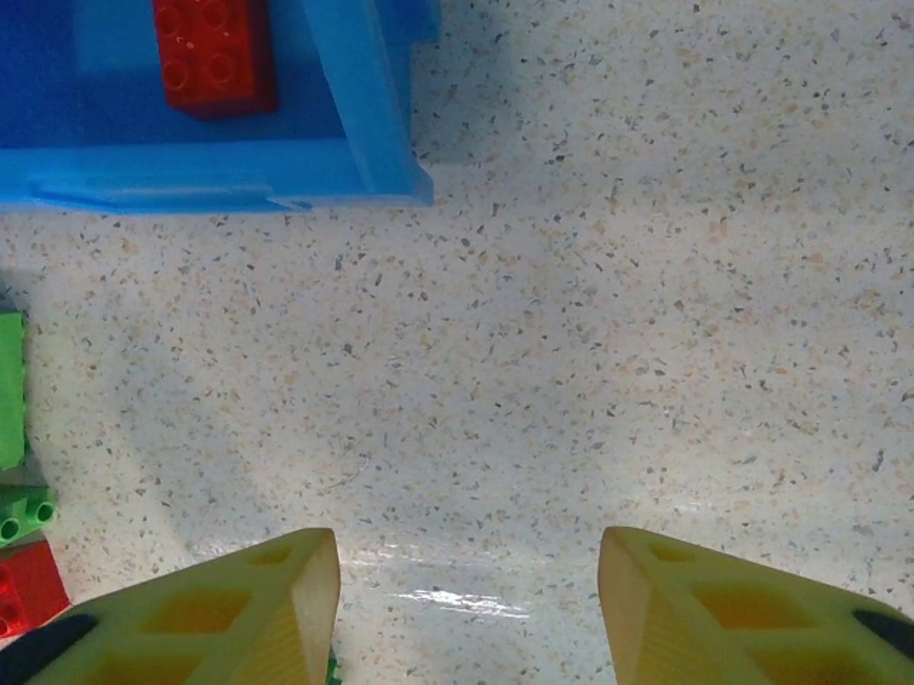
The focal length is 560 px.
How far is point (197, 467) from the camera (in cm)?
22.6
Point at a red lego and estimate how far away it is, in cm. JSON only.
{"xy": [214, 42], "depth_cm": 17.9}
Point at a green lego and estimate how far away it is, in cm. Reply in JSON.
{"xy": [10, 320], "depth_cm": 21.8}
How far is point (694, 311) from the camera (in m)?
0.19
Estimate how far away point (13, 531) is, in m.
0.22
